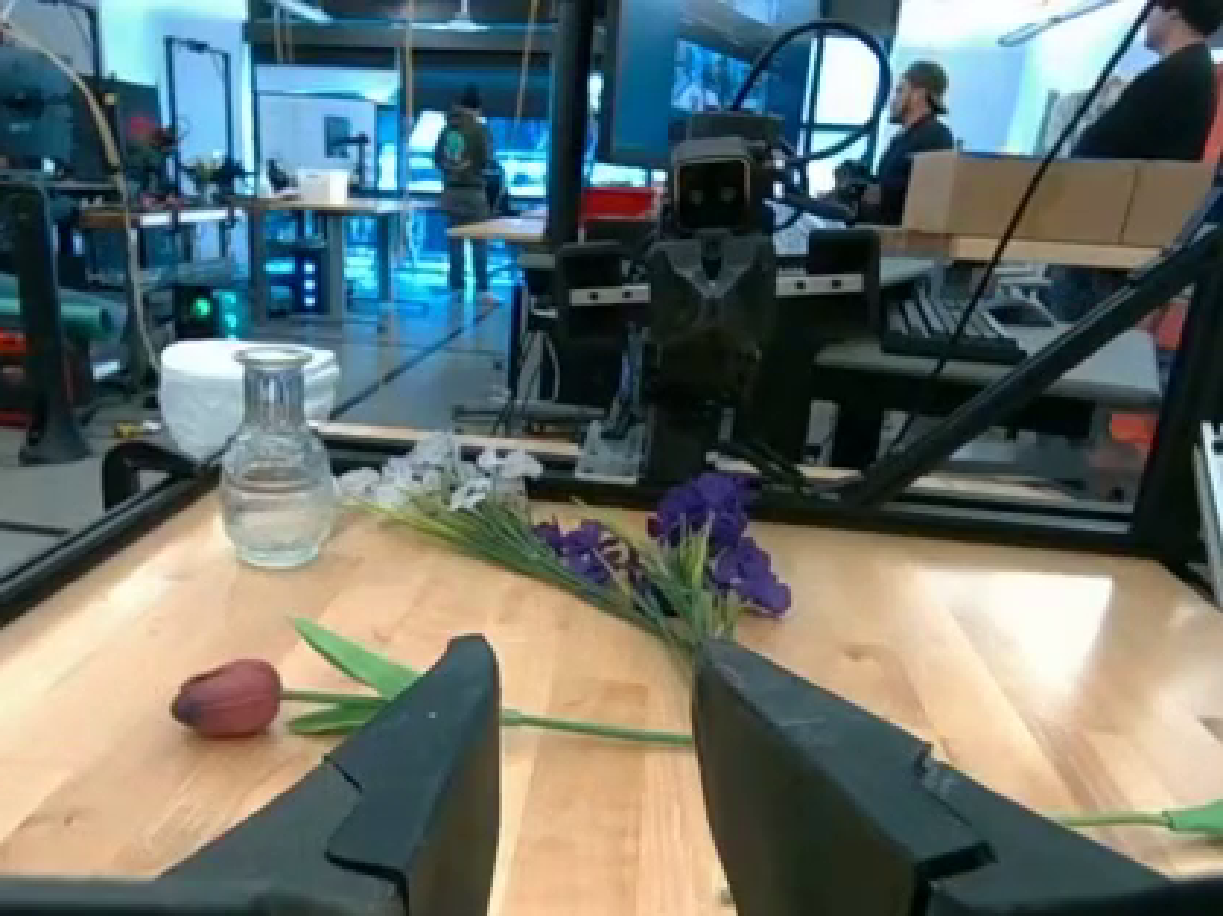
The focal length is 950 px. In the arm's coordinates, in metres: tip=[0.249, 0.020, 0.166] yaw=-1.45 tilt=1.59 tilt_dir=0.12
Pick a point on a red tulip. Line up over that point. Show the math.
Red tulip: at (229, 701)
Going straight down, the gripper lands: below the image
Offset right in the image ≈ -0.128 m
Offset up in the image ≈ 0.266 m
Image right, in the arm's axes = (cos(yaw), sin(yaw)) = (cos(-1.45), sin(-1.45)) = (0.121, -0.993)
Image up, in the arm's axes = (-sin(yaw), cos(yaw)) = (0.993, 0.121)
Move = offset right * image right + offset up * image up = -0.128 * (0.121, -0.993) + 0.266 * (0.993, 0.121) = (0.249, 0.159) m
New position = tip + move = (0.249, 0.020) + (0.249, 0.159) = (0.498, 0.179) m
Distance to move = sqrt(0.249^2 + 0.159^2) = 0.295 m
Lined up to begin with (within 0.02 m)? 0.295 >= 0.02, so no
